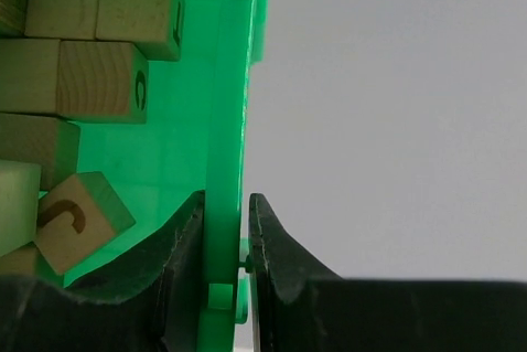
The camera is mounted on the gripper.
Should the plain block seen at <142, 4> be moved right or left so that it lands in the horizontal middle of the photo? right
In the camera image, is the plain block seen at <142, 4> up or down from the slotted block seen at <84, 214>? up
Does the slotted block seen at <84, 214> measure under 2 centimeters across? No
